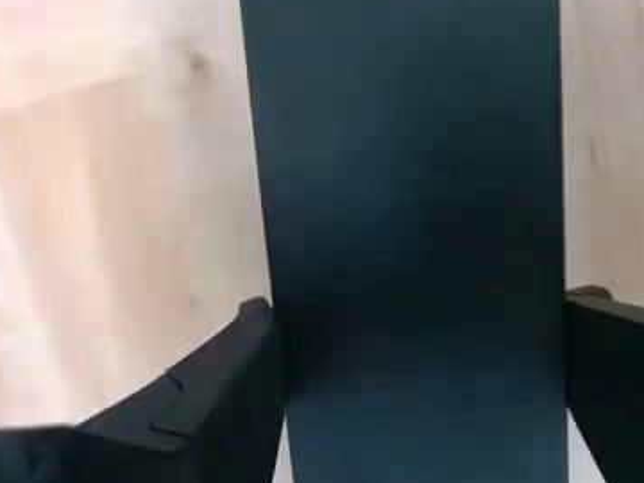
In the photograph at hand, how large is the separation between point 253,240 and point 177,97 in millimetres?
36

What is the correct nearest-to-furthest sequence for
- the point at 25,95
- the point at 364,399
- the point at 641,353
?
the point at 641,353, the point at 364,399, the point at 25,95

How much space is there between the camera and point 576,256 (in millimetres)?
122

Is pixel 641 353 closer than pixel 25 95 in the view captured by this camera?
Yes

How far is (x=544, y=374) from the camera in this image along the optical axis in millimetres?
91

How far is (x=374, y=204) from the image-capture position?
3.60 inches

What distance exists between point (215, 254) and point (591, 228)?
0.277ft

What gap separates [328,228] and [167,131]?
5.9cm

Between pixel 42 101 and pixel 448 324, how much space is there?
0.108m

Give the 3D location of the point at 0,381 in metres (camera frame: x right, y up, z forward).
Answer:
(-0.084, -0.037, 0.159)

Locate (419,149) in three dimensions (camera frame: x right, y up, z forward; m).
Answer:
(0.015, 0.014, 0.089)

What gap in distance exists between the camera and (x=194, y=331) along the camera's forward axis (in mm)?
144

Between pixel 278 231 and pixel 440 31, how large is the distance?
1.59 inches

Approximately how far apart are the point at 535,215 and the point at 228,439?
0.182 feet

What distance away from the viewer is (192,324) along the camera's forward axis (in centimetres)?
14.4

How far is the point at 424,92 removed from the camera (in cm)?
8.7

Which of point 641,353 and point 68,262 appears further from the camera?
point 68,262

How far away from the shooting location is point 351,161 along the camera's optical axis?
0.299 ft

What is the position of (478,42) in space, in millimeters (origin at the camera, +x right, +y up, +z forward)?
(24, 30, 85)

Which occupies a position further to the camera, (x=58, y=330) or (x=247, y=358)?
(x=58, y=330)

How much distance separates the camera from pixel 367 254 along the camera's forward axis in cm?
9.3

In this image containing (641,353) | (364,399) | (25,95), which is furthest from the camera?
(25,95)

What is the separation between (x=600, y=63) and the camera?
11.2 centimetres
